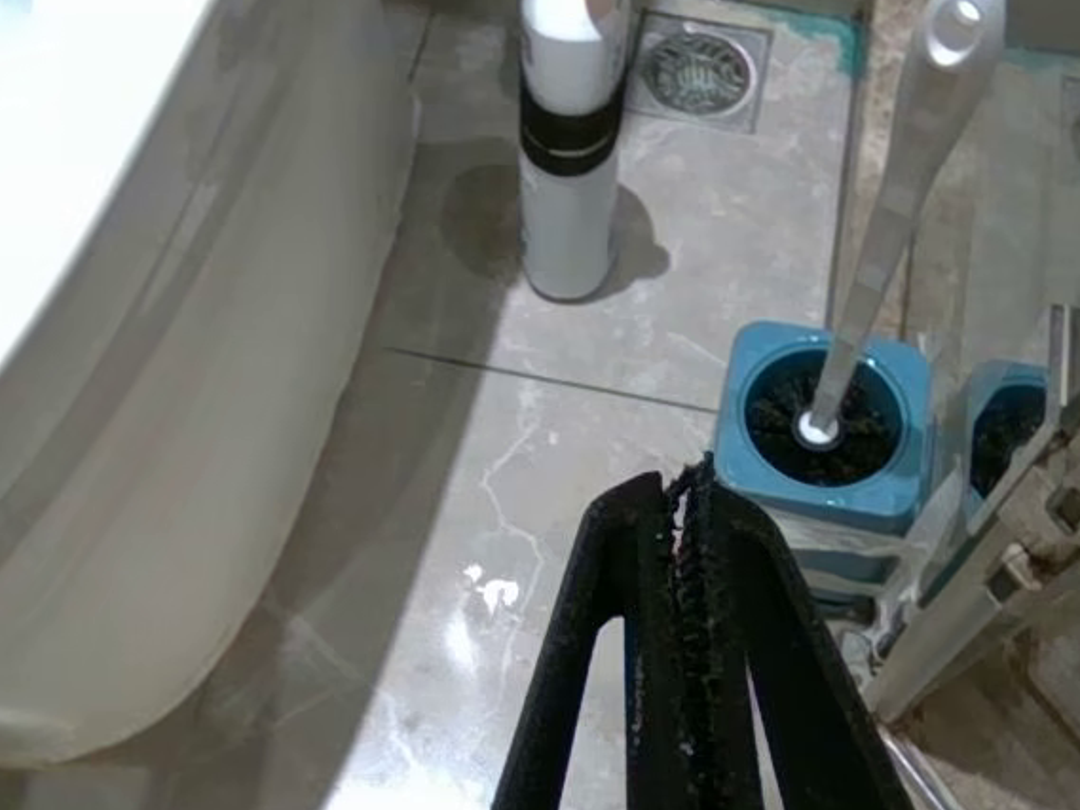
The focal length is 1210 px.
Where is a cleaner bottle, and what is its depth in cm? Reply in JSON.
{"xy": [570, 122], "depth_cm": 66.5}
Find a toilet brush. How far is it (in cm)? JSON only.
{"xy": [908, 177], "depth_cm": 41.6}
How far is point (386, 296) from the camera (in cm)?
82.0
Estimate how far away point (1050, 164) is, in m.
0.832
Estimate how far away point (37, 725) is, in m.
0.638
